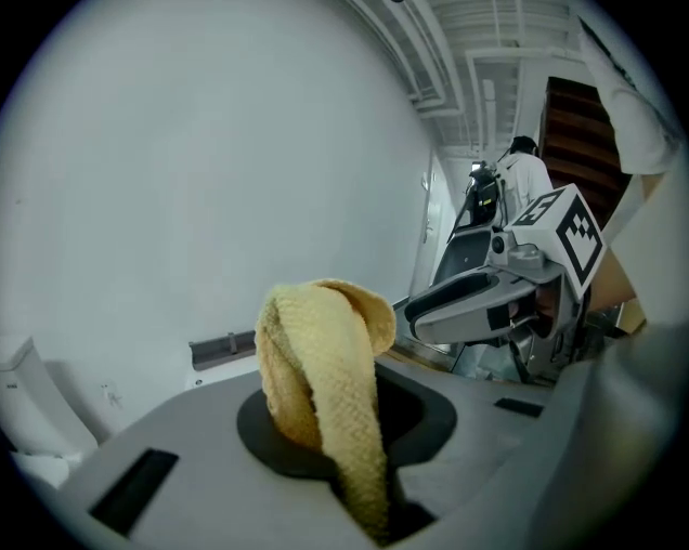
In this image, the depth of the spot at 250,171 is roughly 47.3 cm.
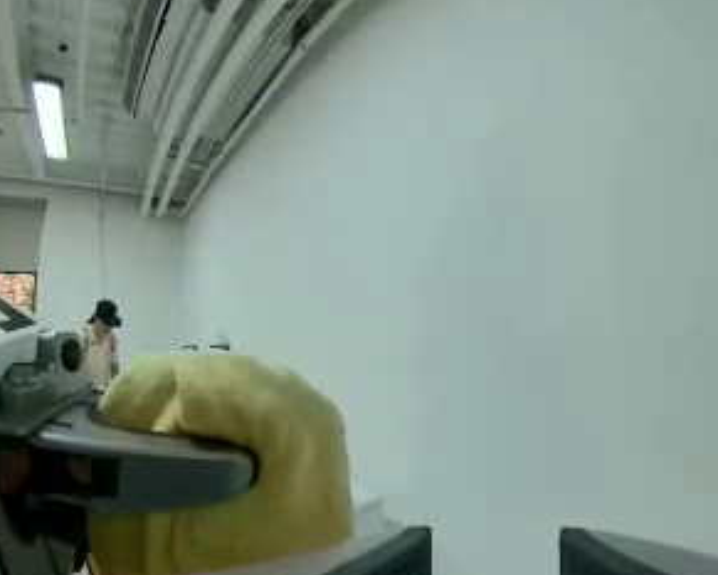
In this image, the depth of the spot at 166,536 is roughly 16.5 cm.
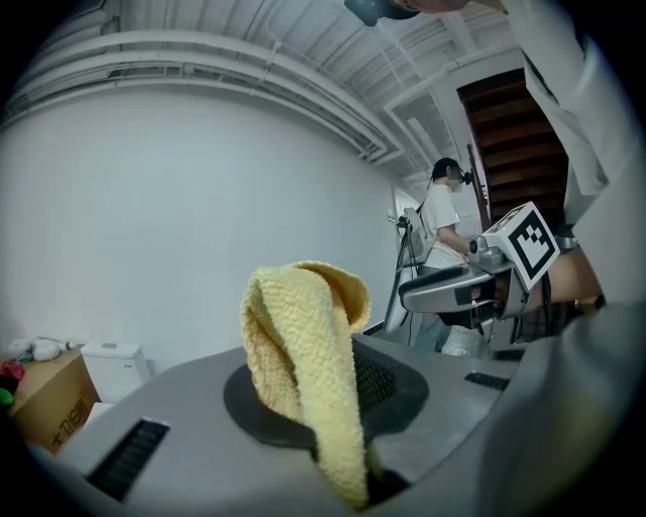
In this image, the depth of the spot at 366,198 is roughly 177.9 cm.
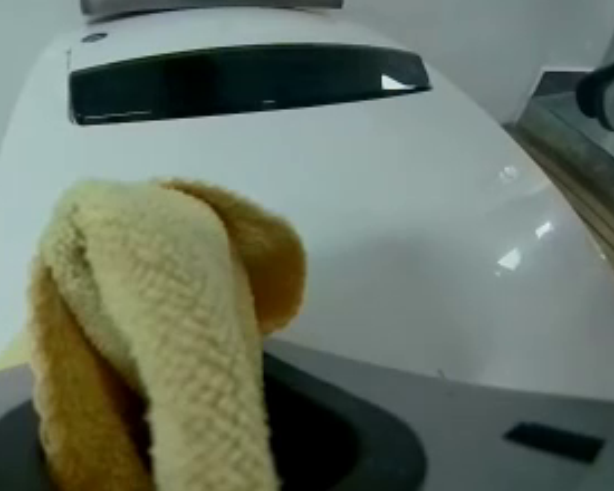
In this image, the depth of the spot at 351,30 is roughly 31.1 cm.
